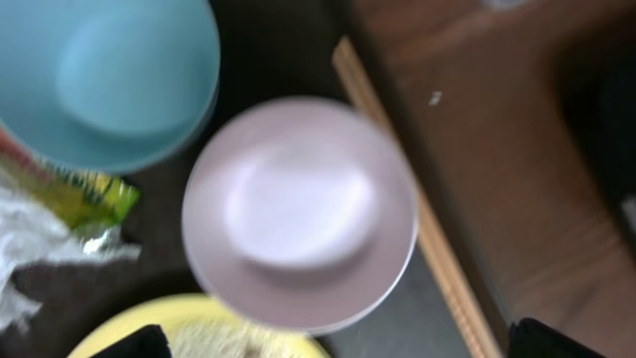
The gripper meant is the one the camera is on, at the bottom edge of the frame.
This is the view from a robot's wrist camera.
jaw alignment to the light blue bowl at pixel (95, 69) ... 14 centimetres left, then 5 centimetres up
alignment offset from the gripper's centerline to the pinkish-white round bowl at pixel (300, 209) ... 2 centimetres left, then 3 centimetres down
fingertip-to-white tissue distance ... 21 centimetres
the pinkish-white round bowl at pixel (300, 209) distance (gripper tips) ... 15 centimetres
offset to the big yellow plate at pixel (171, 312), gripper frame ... 10 centimetres left, then 8 centimetres down, then 10 centimetres forward
